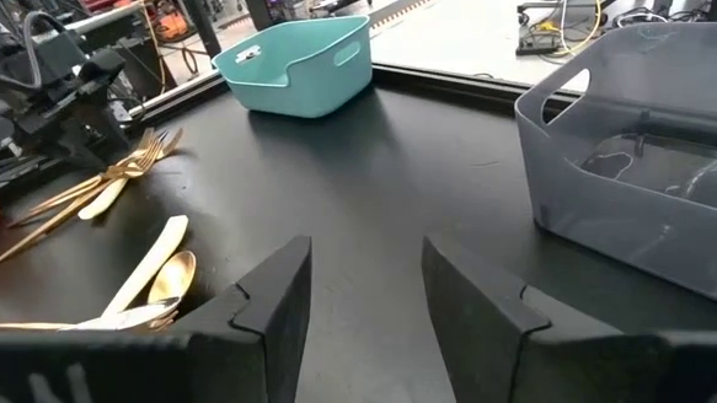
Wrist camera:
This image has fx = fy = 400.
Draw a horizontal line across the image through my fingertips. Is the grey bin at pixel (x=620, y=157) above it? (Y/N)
Y

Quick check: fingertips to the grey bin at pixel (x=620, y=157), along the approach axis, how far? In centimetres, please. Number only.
17.8

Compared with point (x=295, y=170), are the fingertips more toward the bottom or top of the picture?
bottom

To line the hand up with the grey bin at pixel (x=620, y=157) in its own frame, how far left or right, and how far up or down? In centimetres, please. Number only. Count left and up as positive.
-19.8, -2.6

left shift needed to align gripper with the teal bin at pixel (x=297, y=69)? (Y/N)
Y

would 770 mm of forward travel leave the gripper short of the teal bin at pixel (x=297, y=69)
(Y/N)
N

